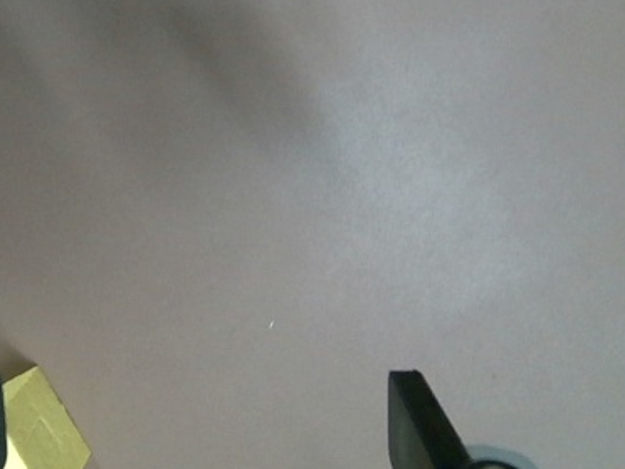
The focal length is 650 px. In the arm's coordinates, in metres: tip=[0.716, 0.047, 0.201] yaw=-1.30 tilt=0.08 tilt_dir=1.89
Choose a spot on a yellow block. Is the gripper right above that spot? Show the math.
Yellow block: at (47, 453)
Spot straight below the gripper: (247, 206)
Error right in the picture ≈ -0.109 m
Error up in the picture ≈ -0.132 m
Picture right, in the arm's axes = (cos(yaw), sin(yaw)) = (cos(-1.30), sin(-1.30)) = (0.267, -0.964)
Picture up, in the arm's axes = (-sin(yaw), cos(yaw)) = (0.964, 0.267)
Move = error right * picture right + error up * picture up = -0.109 * (0.267, -0.964) + (-0.132) * (0.964, 0.267) = (-0.156, 0.070) m
New position = tip + move = (0.716, 0.047) + (-0.156, 0.070) = (0.560, 0.117) m
Length of the move = sqrt((-0.156)^2 + 0.070^2) = 0.171 m
Lined up (within 0.02 m)? 0.171 >= 0.02, so no
